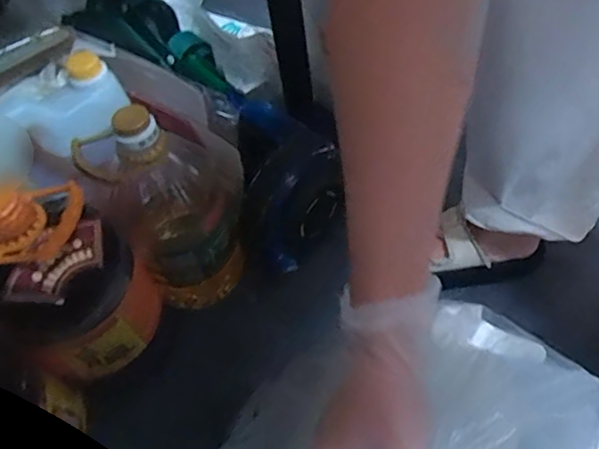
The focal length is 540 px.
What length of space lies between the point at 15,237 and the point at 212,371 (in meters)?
0.43

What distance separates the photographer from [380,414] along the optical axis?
0.911 ft

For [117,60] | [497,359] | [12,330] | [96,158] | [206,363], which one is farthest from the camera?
[206,363]

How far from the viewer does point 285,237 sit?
750 millimetres

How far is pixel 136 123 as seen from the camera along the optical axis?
0.60 metres

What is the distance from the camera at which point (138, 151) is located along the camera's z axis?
617 mm

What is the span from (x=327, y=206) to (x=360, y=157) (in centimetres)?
52.7

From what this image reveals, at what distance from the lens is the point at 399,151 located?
0.896 feet

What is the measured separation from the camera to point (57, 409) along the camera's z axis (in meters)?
0.64

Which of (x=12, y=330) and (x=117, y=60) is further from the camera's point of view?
(x=117, y=60)

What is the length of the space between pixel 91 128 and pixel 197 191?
19.0 centimetres

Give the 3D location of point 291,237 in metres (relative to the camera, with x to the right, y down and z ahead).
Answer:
(-0.012, 0.018, 0.766)

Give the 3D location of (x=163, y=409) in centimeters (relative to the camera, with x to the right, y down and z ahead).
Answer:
(-20.6, 28.1, 82.2)

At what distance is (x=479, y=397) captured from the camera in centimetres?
37.7

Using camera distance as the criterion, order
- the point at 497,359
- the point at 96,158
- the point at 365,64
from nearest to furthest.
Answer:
the point at 365,64
the point at 497,359
the point at 96,158

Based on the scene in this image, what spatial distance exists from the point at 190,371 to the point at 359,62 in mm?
697

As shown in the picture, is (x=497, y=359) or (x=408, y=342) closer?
(x=408, y=342)

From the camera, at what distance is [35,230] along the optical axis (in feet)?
1.81

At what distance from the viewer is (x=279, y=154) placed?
28.35 inches

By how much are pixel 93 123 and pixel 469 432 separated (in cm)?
61.1

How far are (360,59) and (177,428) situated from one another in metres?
0.73

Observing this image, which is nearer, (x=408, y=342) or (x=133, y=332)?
(x=408, y=342)

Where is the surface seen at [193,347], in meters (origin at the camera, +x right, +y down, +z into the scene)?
(-0.166, 0.195, 0.853)
